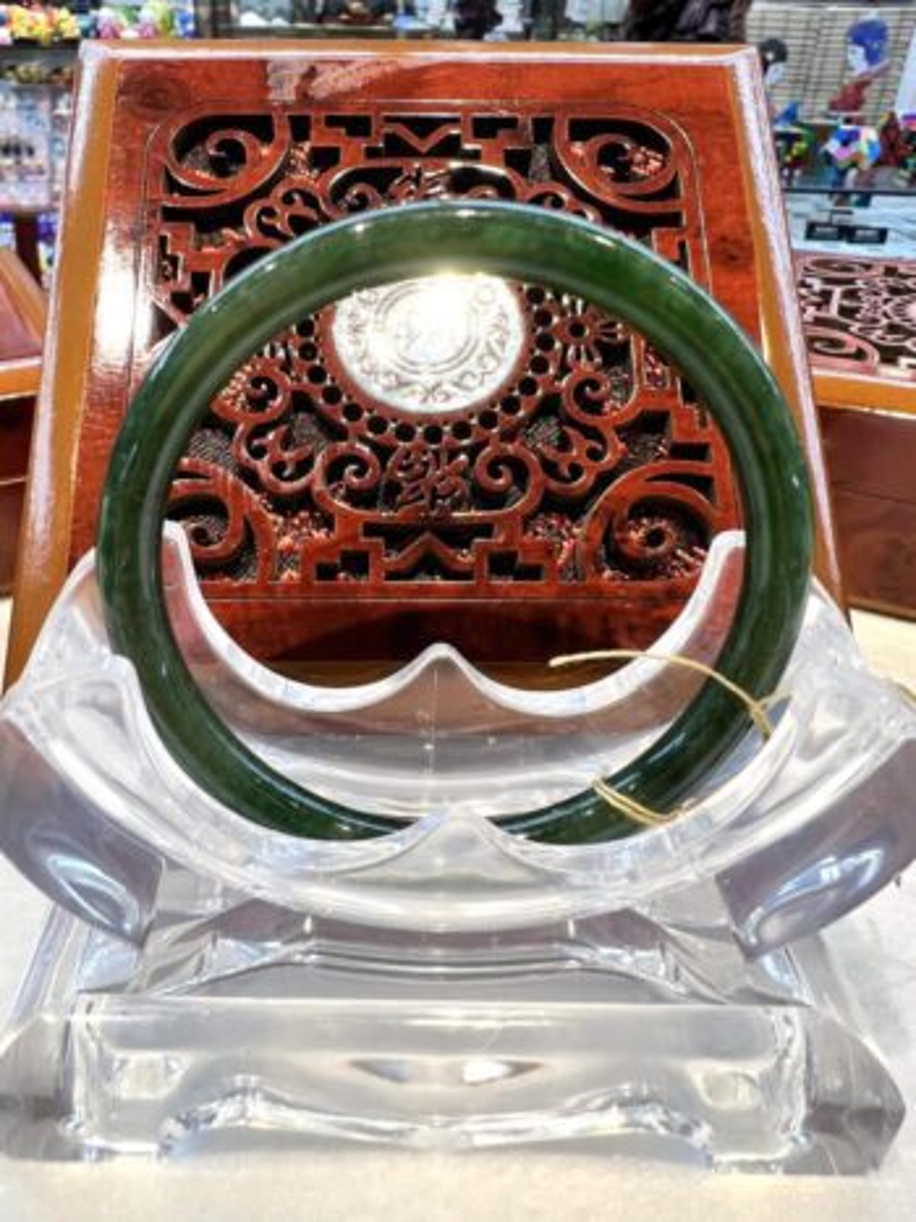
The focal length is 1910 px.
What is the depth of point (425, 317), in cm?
26.4
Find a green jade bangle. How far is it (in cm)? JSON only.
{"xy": [401, 260], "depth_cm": 19.9}
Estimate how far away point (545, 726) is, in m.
0.241
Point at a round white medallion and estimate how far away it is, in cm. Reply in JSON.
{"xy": [430, 341], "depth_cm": 26.4}
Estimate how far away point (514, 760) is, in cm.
24.2
